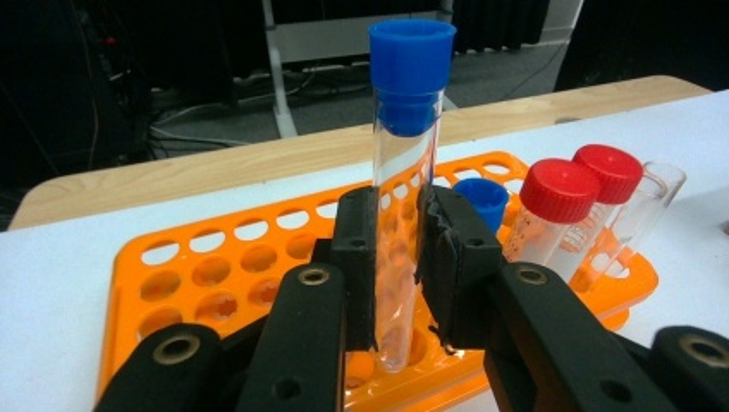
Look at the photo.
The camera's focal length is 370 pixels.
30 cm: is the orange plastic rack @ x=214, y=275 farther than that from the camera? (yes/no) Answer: No.
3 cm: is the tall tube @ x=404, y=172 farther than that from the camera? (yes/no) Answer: Yes.
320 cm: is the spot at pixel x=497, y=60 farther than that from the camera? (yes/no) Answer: No.
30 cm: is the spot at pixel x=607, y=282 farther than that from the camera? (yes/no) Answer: No.
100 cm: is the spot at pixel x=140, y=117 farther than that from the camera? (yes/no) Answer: Yes.
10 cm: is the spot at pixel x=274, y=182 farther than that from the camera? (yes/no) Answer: Yes.
